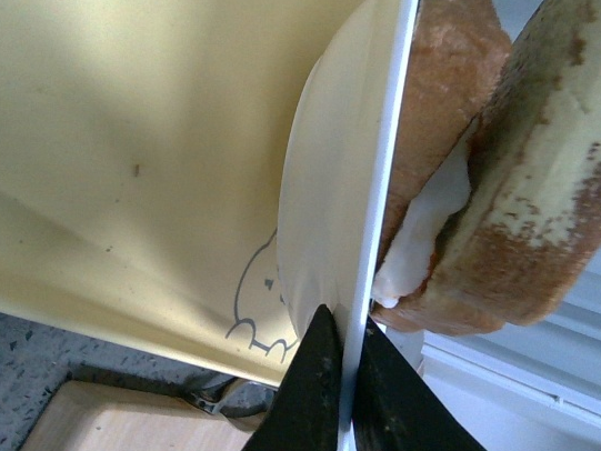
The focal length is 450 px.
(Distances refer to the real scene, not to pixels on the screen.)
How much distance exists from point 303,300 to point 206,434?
0.262 feet

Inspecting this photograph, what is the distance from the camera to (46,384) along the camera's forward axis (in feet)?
0.36

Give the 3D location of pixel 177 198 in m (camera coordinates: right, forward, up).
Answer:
(-0.036, 0.130, 0.008)

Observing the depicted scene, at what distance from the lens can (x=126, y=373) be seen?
13.5 centimetres

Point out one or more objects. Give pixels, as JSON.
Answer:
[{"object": "plate", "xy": [324, 191]}]

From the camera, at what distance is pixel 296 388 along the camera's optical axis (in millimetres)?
72

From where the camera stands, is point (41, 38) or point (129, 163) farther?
point (129, 163)

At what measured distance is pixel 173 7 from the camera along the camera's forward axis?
0.11 m

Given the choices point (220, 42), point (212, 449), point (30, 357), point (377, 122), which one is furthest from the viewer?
point (212, 449)

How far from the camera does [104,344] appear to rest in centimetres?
12.4

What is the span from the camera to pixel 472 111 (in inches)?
4.50

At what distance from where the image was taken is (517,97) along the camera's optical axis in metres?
0.10

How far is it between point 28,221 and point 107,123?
28 mm

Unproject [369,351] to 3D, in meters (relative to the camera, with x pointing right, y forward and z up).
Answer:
(0.013, 0.080, -0.023)

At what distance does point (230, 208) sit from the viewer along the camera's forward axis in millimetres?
154

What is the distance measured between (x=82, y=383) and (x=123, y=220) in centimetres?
4.8

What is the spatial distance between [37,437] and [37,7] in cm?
9.9

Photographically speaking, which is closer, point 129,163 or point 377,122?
point 377,122
